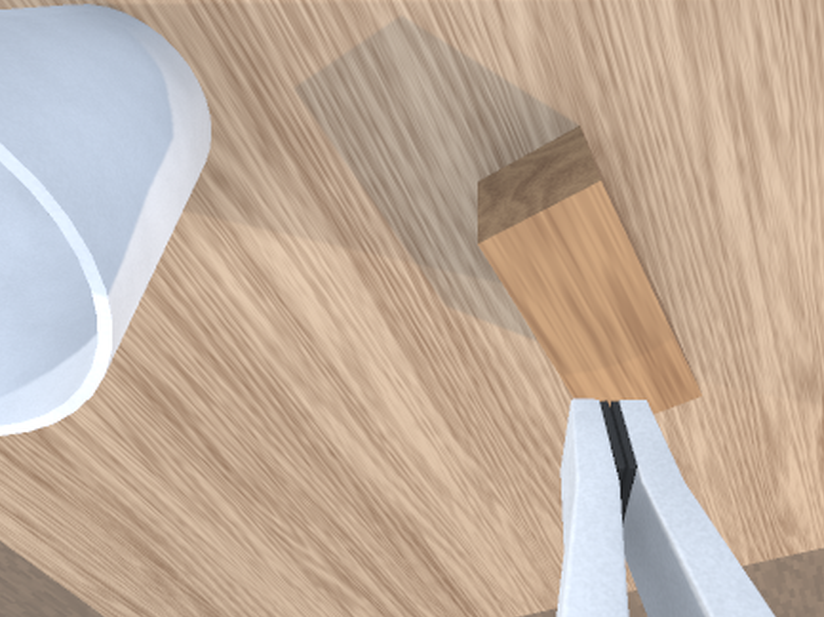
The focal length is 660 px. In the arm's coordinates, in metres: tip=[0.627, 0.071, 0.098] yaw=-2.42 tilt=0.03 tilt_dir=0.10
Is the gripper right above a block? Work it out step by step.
Block: at (581, 277)
Going straight down, the gripper lands at: (567, 280)
Offset right in the image: about 0.004 m
Offset up in the image: about 0.002 m
Image right, in the arm's axes = (cos(yaw), sin(yaw)) = (cos(-2.42), sin(-2.42)) = (-0.751, -0.661)
Image up, in the arm's axes = (-sin(yaw), cos(yaw)) = (0.661, -0.751)
Move = offset right * image right + offset up * image up = 0.004 * (-0.751, -0.661) + 0.002 * (0.661, -0.751) = (-0.002, -0.004) m
Goal = tip + move = (0.627, 0.071) + (-0.002, -0.004) = (0.625, 0.067) m
Distance to move = sqrt((-0.002)^2 + (-0.004)^2) = 0.004 m
Lined up (within 0.02 m)? 0.004 < 0.02, so yes
